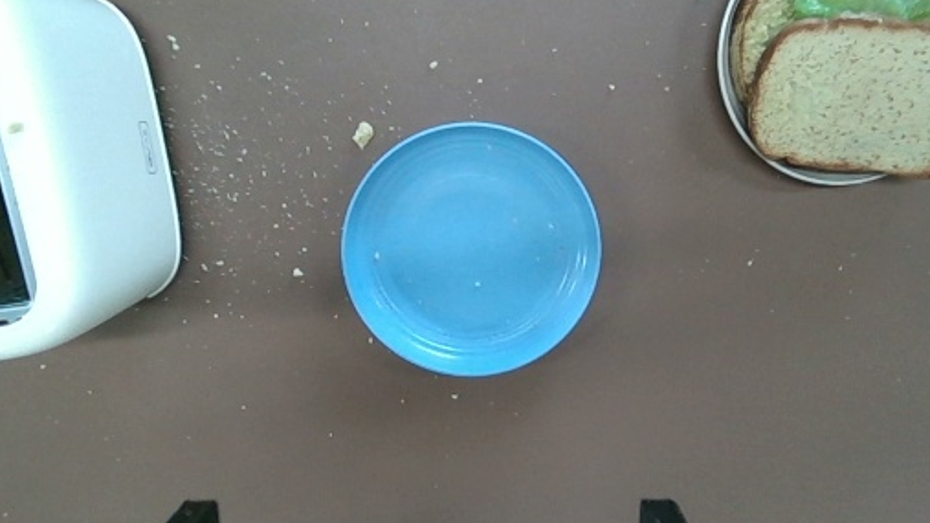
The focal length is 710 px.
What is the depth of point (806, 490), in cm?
61.6
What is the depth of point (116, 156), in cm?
45.5
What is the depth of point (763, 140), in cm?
51.9
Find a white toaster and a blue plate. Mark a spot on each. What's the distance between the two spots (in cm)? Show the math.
White toaster: pixel (33, 206), depth ~ 38.9 cm
Blue plate: pixel (474, 237), depth ~ 55.9 cm
Difference in the image plane ~ 24.2 cm
Depth difference = 55.9 - 38.9 = 17.0 cm
Distance = sqrt(difference in the image plane**2 + depth difference**2) = sqrt(24.2**2 + 17.0**2) = 29.6 cm
